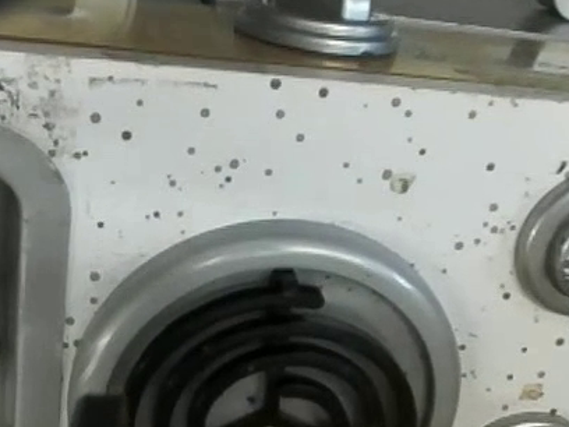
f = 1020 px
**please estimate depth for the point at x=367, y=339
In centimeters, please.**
Roughly 32.2 cm from the viewpoint.

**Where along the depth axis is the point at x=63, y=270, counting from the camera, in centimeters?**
Around 30.6 cm.

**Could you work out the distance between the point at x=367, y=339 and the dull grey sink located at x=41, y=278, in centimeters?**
They're about 10.3 cm apart.

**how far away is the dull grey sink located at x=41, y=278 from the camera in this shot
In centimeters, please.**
Approximately 30.5 cm.

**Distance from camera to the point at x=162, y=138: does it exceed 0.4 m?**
no

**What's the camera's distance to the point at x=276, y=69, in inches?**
I'd estimate 11.7 in.

